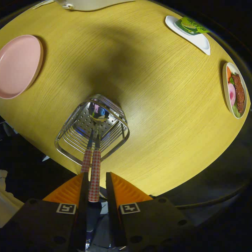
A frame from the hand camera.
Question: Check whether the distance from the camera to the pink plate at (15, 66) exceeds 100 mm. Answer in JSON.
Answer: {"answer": true}

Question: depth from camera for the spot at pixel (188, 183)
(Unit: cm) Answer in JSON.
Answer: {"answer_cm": 38.1}

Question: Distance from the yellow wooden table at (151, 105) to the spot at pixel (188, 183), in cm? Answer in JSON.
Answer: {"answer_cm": 43.0}

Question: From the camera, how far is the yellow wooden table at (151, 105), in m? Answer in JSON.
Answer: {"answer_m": 0.221}

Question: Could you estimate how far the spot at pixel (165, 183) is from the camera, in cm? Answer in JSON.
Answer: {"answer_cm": 34.3}

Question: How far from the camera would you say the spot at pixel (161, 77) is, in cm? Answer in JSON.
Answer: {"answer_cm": 19.9}

